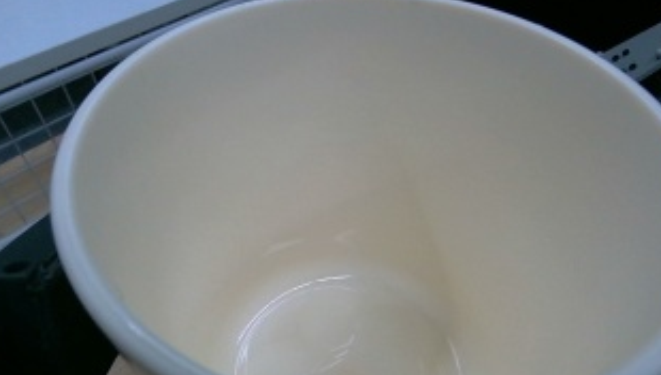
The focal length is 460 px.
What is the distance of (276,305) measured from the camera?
0.512 feet

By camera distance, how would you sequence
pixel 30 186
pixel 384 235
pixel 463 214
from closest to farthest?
pixel 463 214 → pixel 384 235 → pixel 30 186

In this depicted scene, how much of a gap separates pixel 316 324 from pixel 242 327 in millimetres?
24

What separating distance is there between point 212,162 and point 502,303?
87 mm

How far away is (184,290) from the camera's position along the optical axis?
120 mm

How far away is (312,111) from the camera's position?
135 millimetres

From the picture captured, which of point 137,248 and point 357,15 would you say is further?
point 357,15

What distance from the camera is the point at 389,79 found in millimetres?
130

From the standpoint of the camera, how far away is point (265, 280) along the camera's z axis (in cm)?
15.6

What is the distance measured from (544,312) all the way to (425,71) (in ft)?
0.220

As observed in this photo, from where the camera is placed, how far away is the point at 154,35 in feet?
0.765

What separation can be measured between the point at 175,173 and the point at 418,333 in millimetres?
93

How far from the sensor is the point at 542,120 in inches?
4.13

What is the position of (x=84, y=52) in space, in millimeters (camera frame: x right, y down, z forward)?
(-112, -61, 210)

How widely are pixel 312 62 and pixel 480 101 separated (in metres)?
0.045

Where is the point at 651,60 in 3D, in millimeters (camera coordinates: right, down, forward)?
(225, -89, 331)

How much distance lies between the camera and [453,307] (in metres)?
0.151

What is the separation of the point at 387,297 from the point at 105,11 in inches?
7.53

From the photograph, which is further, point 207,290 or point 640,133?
point 207,290

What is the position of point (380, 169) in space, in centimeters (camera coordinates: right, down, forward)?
(1.6, -0.6, 14.9)

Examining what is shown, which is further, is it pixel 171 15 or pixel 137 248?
pixel 171 15

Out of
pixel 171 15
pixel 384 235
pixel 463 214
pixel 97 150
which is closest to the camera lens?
pixel 97 150

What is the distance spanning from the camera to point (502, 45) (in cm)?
10.7
